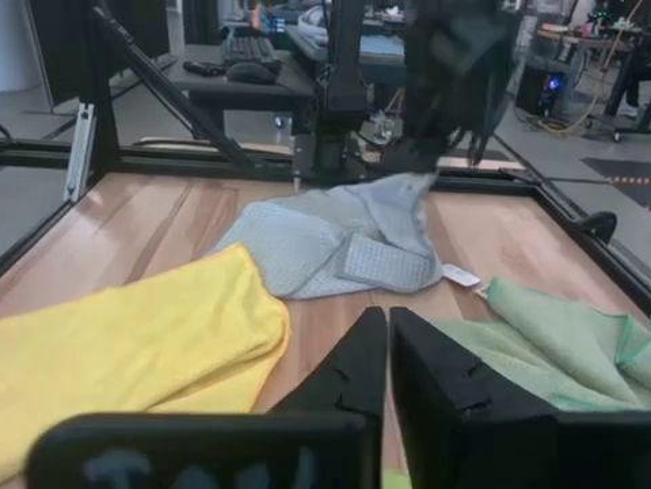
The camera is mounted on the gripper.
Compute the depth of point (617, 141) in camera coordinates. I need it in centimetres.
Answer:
415.1 centimetres.
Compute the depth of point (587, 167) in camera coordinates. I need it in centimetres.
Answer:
350.4 centimetres.
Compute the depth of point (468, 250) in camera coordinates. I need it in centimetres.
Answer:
59.1 centimetres.
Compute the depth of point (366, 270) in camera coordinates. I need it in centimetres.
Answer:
50.5 centimetres.
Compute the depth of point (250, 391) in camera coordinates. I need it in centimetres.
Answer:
36.4 centimetres.
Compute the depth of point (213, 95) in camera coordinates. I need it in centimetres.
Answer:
100.4 centimetres.
